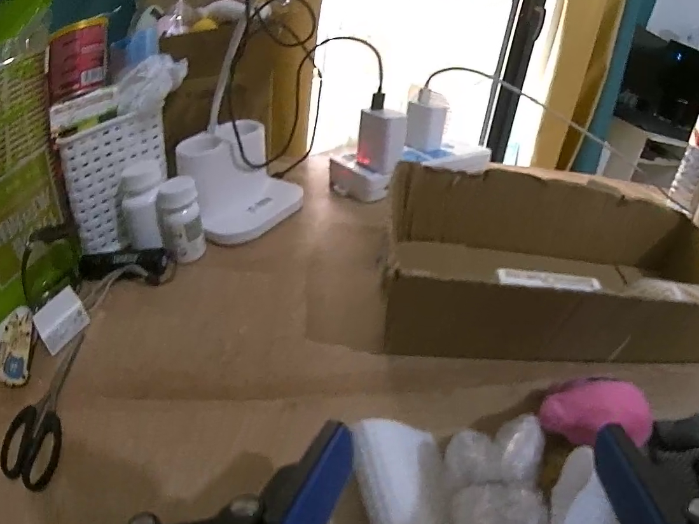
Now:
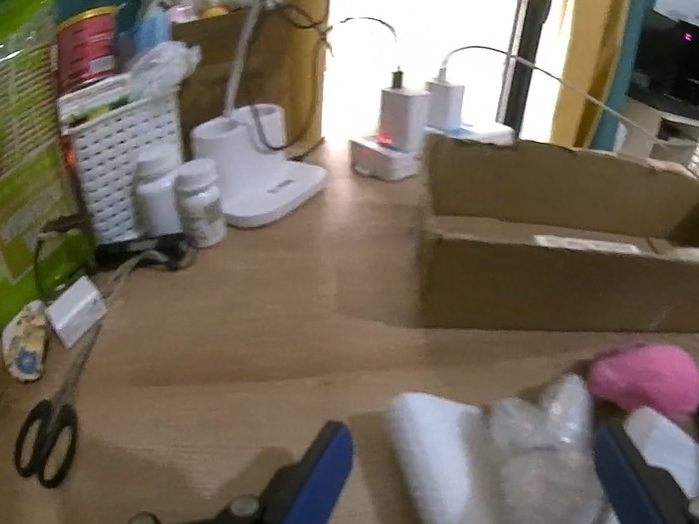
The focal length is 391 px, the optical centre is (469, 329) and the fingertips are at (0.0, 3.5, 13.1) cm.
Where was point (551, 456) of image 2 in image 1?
[501, 489]
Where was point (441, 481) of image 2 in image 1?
[396, 505]
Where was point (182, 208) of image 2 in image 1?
[163, 225]
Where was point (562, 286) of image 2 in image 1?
[519, 320]
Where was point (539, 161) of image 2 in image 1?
[507, 191]
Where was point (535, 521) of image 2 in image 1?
out of view
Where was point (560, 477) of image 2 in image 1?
[508, 510]
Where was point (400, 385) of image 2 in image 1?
[361, 410]
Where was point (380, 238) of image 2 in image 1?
[351, 261]
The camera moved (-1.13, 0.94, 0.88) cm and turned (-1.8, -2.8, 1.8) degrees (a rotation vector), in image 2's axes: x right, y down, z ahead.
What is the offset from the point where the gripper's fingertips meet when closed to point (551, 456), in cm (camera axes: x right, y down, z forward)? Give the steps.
Match in image 1: (501, 489)
Lens distortion: too large to triangulate
Depth by eye: about 12.7 cm
Right of the camera: about 2.8 cm
Down from the camera: about 4.4 cm
From the fingertips = (right, down, depth) - fingertips = (2.8, 4.4, 12.7) - (0.0, 3.5, 13.1) = (2.8, 0.9, -0.4) cm
Between the fingers? maybe
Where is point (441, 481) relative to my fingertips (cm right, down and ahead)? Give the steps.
Match in image 1: (396, 505)
Lens distortion: too large to triangulate
Depth by eye: about 12.5 cm
Right of the camera: about -0.9 cm
Down from the camera: about 5.2 cm
From the fingertips = (right, down, depth) - fingertips = (-0.9, 5.2, 12.5) - (0.0, 3.5, 13.1) = (-0.9, 1.7, -0.6) cm
Between the fingers? maybe
